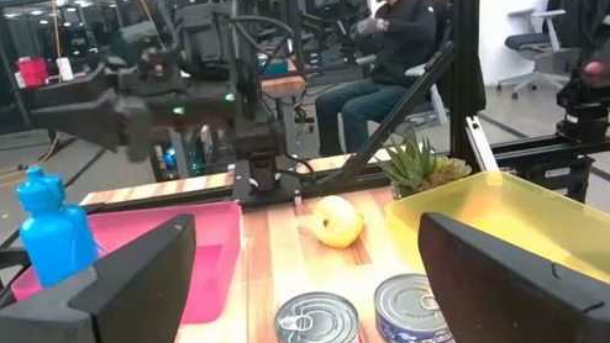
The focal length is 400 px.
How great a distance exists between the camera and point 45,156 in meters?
3.824

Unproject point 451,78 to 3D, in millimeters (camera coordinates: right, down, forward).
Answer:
(246, -158, 687)

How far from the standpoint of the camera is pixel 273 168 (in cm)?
71.6

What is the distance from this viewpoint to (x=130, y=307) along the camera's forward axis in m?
0.066

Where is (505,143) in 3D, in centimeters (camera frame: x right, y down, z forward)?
(38.2, -5.4, 78.7)

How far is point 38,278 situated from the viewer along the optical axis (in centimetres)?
45.4

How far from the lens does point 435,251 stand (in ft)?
0.333

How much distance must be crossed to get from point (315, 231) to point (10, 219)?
3.037 metres

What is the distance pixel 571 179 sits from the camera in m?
0.765

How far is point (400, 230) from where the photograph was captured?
503mm

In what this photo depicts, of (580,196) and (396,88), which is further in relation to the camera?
(396,88)

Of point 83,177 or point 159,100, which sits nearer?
point 159,100

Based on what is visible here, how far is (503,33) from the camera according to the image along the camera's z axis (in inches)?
149.42

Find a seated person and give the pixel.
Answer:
(393,40)

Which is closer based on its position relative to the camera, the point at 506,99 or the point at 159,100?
the point at 159,100

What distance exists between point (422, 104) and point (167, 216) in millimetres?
479

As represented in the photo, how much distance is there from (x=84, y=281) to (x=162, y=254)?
17 mm

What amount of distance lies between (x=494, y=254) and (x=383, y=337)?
366mm
